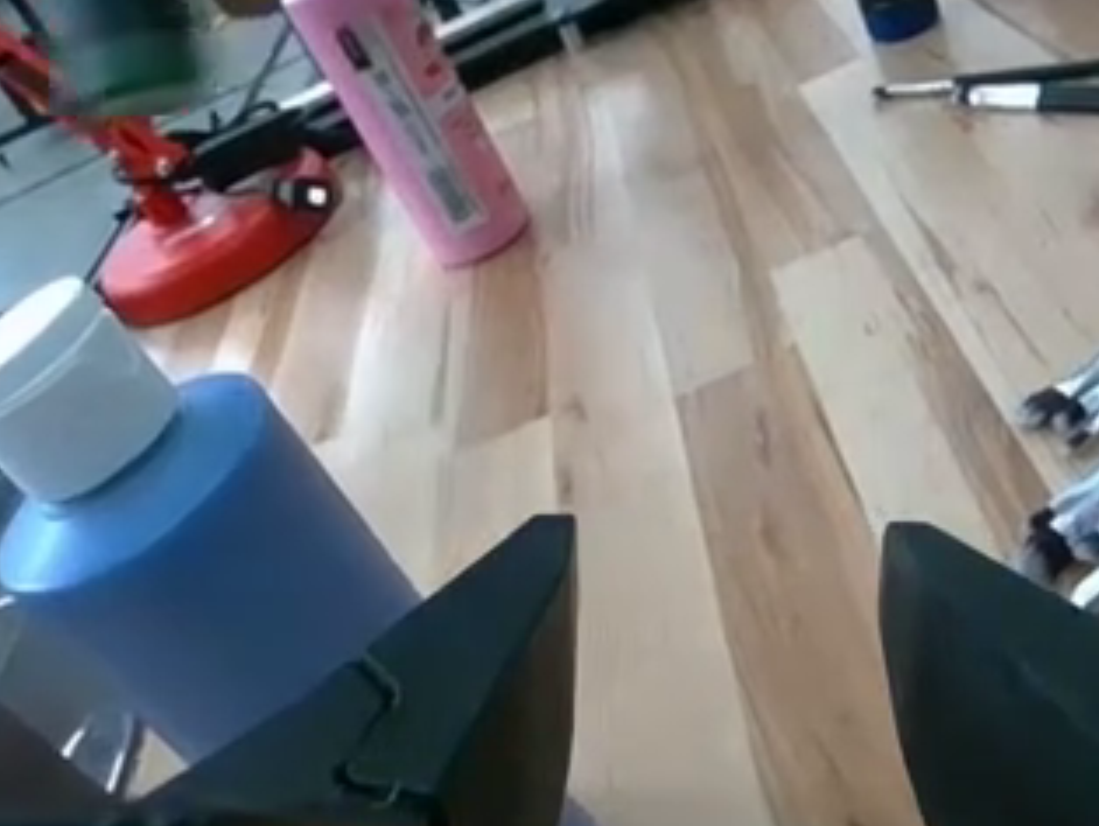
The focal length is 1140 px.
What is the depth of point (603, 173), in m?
0.540
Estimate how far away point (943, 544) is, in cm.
9.7
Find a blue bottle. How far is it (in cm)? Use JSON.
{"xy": [197, 558], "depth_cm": 16.7}
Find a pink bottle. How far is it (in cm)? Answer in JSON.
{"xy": [351, 1], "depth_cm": 44.8}
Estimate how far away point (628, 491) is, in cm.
34.9
